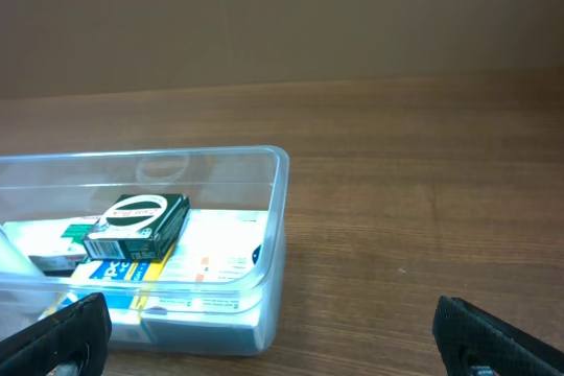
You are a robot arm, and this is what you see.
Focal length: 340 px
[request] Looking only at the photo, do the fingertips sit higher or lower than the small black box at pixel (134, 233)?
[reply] The fingertips are lower in the photo.
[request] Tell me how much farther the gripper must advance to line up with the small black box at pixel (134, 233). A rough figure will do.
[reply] The small black box at pixel (134, 233): 15 centimeters.
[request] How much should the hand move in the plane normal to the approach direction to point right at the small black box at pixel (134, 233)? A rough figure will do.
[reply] Move 11 centimeters to the left and 7 centimeters down.
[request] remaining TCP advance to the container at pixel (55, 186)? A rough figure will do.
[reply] About 22 centimeters along the axis.
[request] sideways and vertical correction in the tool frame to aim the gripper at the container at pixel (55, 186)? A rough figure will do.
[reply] To center the container at pixel (55, 186) on the tool axis, the gripper moves 22 centimeters to the left and 6 centimeters down.
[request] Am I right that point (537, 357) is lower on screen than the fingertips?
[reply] Yes.
